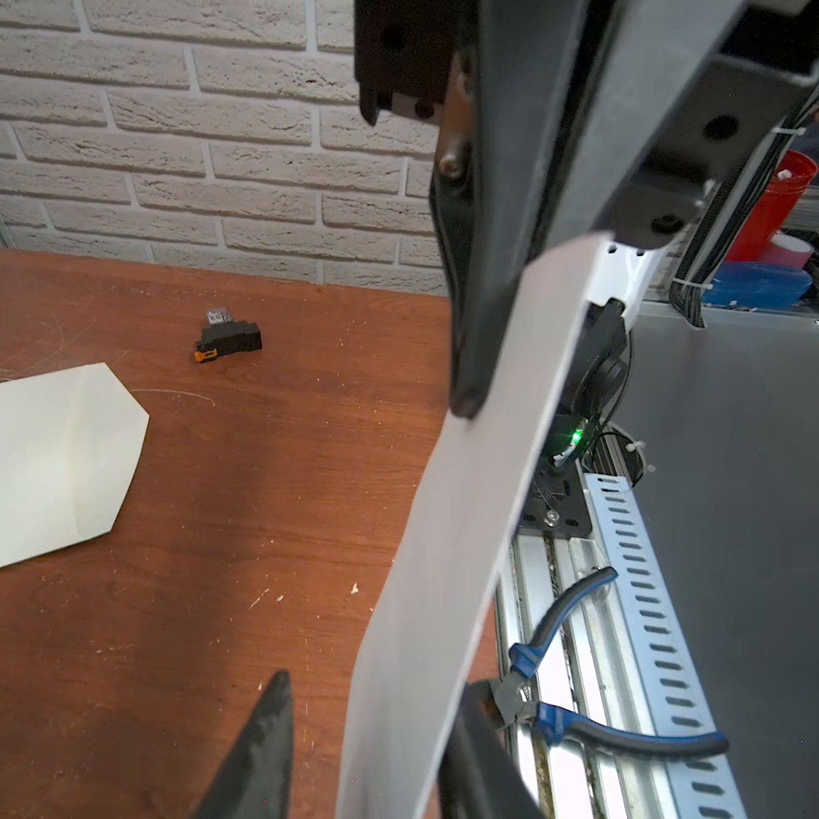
Ignoring left-right and up-down, how far ahead of the fingers along the gripper's pointing direction is the envelope located at (48, 441) (centimetres)? Roughly is fine. 32
How much do the fingers need to go left or right to get in line with the envelope located at (48, 441) (centimetres)? Roughly is fine. Count left as positive. 29
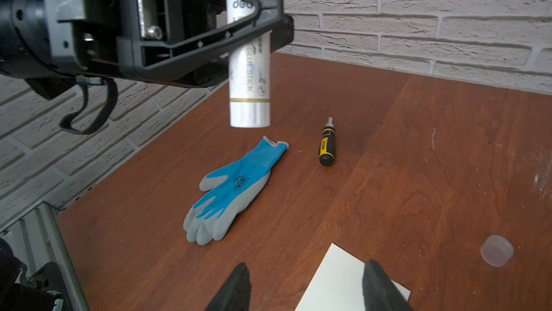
Ignoring left-right and up-down, how far ahead of the fingers along the gripper's pointing direction is the screwdriver (centimetres)? Roughly is fine. 32
How much do the fingers need to go left or right to get in line with the screwdriver (centimetres)? Roughly is fine. Positive means left. -4
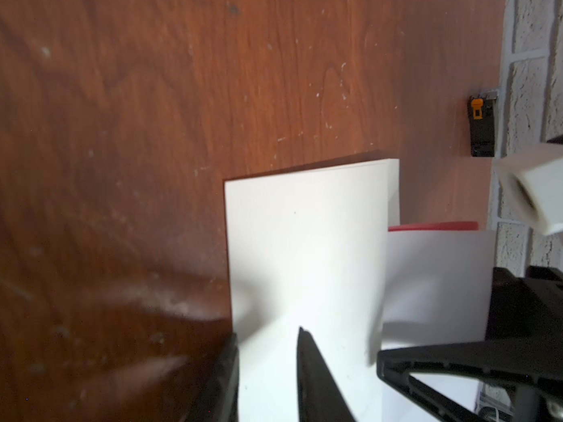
Ignoring left-right and up-down, how far ahead of the fingers along the gripper's pointing direction is the paper located at (310, 222) (centimetres)? Roughly is fine. 4
How much do the fingers need to go left or right to get in line with the paper located at (310, 222) (centimetres)? Roughly is fine. Use signs: + is left. -2
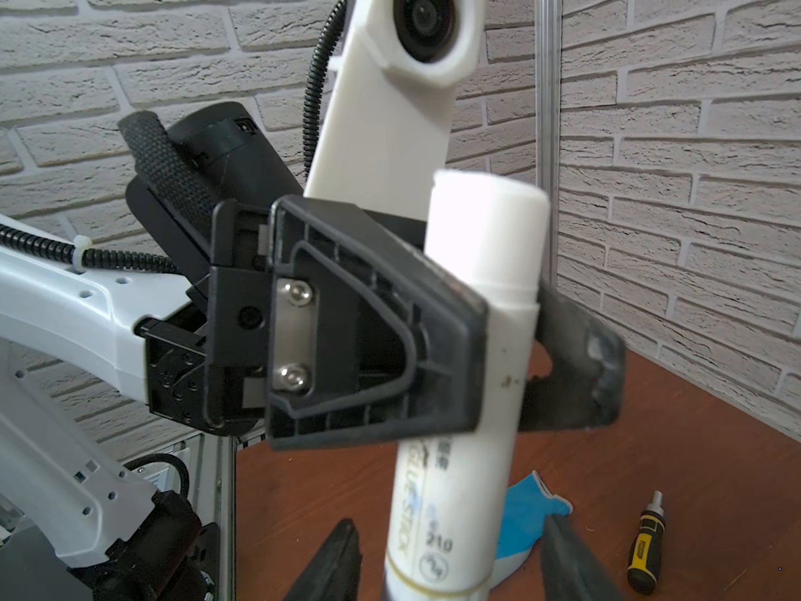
Ignoring left-right and up-down, how far ahead of the fingers along the gripper's pointing direction is the small black-yellow screwdriver (centimetres)? Roughly is fine. 17
How much do the fingers need to go left or right to get in line with the small black-yellow screwdriver (centimetres)? Roughly is fine. Positive means left. -20
